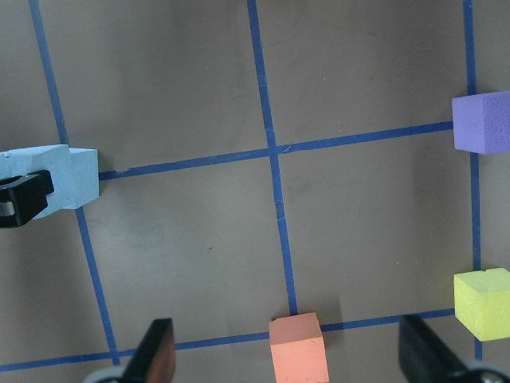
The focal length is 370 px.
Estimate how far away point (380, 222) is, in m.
0.46
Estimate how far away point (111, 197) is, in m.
0.45
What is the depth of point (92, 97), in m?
0.43
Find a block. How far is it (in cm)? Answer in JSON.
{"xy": [298, 351], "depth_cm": 42.3}
